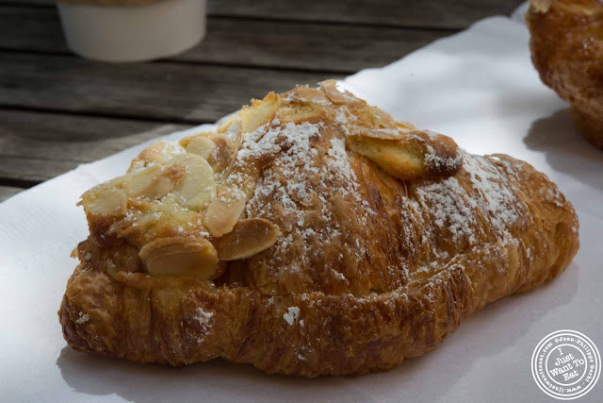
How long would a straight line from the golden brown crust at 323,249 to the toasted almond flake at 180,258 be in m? ~0.041m
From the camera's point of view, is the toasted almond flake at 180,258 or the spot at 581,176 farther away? the spot at 581,176
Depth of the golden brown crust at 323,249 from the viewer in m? ~0.314m
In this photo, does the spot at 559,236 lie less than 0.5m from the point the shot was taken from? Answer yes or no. yes
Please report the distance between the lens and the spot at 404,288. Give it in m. ~0.320m
